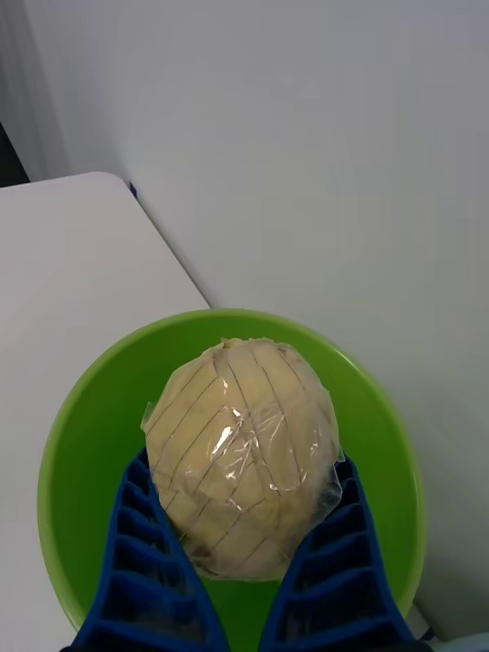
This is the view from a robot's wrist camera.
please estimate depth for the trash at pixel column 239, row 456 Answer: 9.5 centimeters
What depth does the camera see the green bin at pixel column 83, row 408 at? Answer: 18.1 centimeters
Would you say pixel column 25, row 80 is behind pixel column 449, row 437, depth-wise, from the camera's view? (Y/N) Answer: Y
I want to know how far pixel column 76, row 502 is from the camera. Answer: 17.2 centimeters
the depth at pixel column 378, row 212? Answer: 25.6 centimeters
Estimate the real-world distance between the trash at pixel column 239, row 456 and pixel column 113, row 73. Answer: 60.9 centimeters
